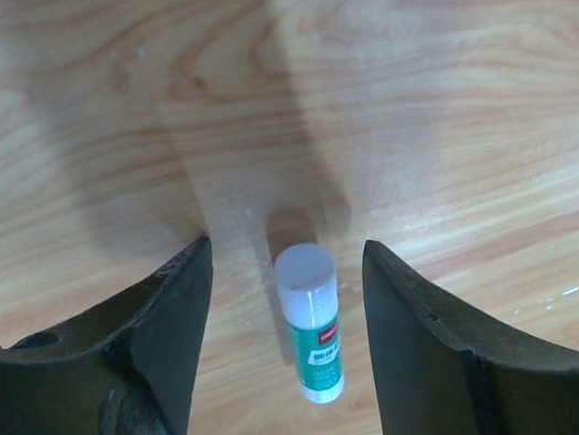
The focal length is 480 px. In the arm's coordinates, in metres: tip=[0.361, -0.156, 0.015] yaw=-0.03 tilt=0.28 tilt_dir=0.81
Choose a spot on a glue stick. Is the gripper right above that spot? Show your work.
Glue stick: at (307, 275)
Going straight down, the gripper lands at: (282, 233)
Offset right in the picture: about 0.005 m
Offset up in the picture: about -0.006 m
Picture right, in the arm's axes = (cos(yaw), sin(yaw)) = (cos(-0.03), sin(-0.03)) = (1.000, -0.030)
Picture up, in the arm's axes = (-sin(yaw), cos(yaw)) = (0.030, 1.000)
Move = offset right * picture right + offset up * picture up = 0.005 * (1.000, -0.030) + (-0.006) * (0.030, 1.000) = (0.005, -0.006) m
Goal = tip + move = (0.361, -0.156) + (0.005, -0.006) = (0.366, -0.162) m
Length of the move = sqrt(0.005^2 + (-0.006)^2) = 0.008 m
Lined up (within 0.02 m)? 0.008 < 0.02, so yes
